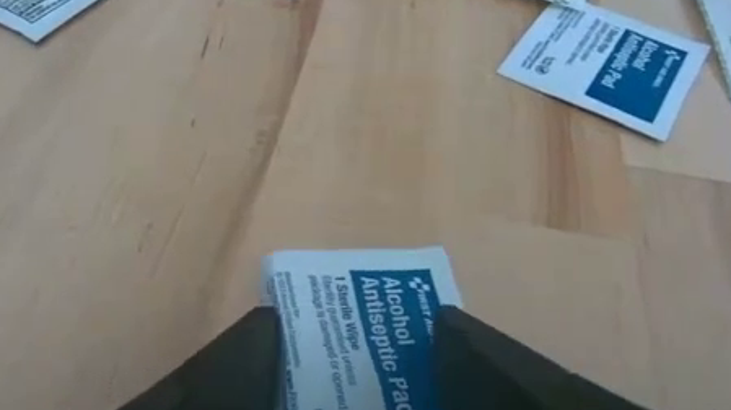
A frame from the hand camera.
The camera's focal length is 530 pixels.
Query: If I'm looking through this camera, how far away is the surface at (x=33, y=306)?
Result: 10.6 cm
Query: How far away does the surface at (x=277, y=23) sit from the point where this was shot?
Result: 16.7 cm
Query: Depth check: is the surface at (x=33, y=267) in front of the surface at (x=494, y=397) from the camera's point of view?
Result: No
Query: Does the surface at (x=28, y=140) fall at a range of less than 30 cm from the camera?
Result: Yes
Query: Find the depth of the surface at (x=316, y=168).
Result: 13.6 cm
Query: Give the 3D distance separating the surface at (x=316, y=168) and the surface at (x=505, y=78).
Result: 6.5 cm
Query: From where this photo was taken, how far away is the surface at (x=505, y=78)?
Result: 16.2 cm
